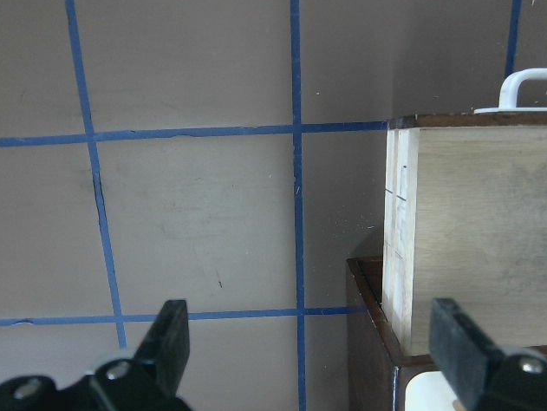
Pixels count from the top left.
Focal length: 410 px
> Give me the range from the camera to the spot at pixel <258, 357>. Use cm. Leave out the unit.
54.4
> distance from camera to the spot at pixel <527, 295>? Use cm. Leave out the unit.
38.2
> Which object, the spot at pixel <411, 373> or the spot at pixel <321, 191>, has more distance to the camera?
spot at pixel <321, 191>
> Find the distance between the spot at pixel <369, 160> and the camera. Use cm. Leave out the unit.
47.6
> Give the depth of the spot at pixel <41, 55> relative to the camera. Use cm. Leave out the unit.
44.5
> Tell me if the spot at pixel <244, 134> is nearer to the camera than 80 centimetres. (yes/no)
yes
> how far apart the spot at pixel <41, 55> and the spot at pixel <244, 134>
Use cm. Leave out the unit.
23.7
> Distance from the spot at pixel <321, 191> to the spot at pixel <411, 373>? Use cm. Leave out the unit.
23.5
